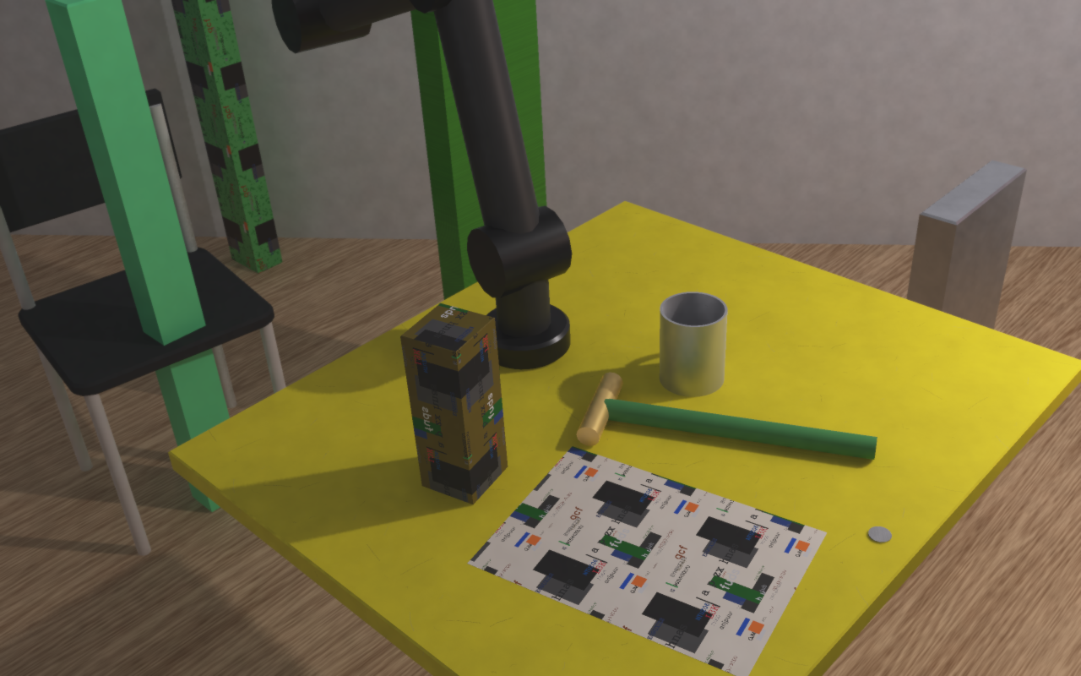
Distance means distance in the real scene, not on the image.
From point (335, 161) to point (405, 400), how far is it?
2.27 m

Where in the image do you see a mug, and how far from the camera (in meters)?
[692,346], 1.267 meters

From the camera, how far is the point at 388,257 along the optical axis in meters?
3.48

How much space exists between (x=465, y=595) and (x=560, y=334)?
16.41 inches

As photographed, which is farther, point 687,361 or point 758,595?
point 687,361

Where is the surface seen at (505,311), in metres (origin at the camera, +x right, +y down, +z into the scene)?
(-0.044, -0.033, 1.359)

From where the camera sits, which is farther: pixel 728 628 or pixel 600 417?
pixel 600 417

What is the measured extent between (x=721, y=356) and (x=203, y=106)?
2.36 meters

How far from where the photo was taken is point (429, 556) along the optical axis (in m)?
1.10

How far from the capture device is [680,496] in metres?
1.16

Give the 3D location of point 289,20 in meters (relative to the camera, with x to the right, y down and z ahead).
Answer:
(-0.312, -0.393, 1.356)

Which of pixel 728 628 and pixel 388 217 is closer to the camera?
pixel 728 628

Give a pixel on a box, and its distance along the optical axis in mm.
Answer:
[456,400], 1093 mm

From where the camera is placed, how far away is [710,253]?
1598mm

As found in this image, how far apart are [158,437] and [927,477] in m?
2.10

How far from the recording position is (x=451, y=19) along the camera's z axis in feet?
4.02

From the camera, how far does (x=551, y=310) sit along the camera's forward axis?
4.661 feet

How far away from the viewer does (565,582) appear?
1064 millimetres

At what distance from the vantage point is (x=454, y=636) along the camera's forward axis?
1014mm
